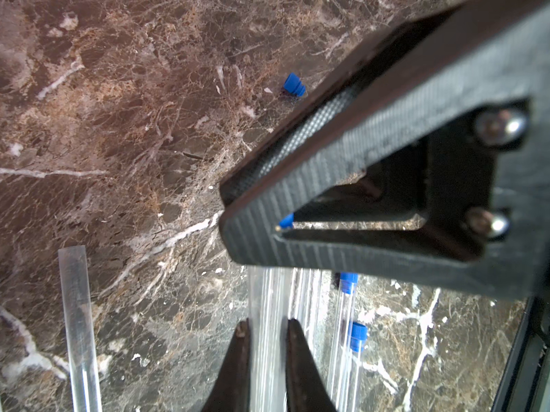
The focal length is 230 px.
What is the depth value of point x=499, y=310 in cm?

28.6 cm from the camera.

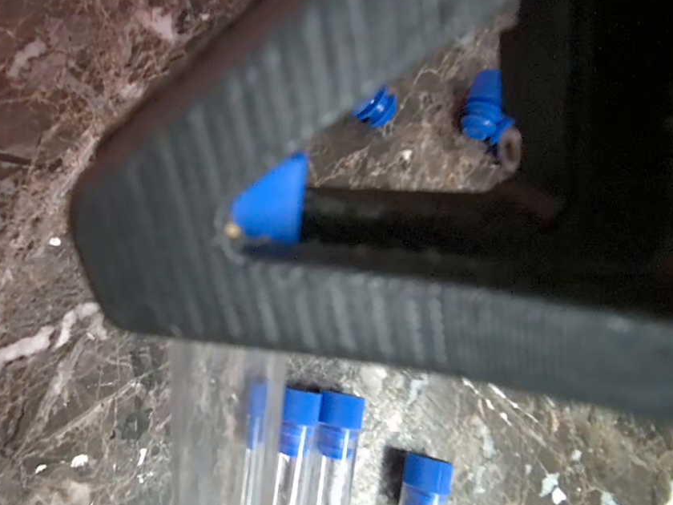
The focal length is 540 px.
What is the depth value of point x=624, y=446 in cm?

23.8 cm from the camera.

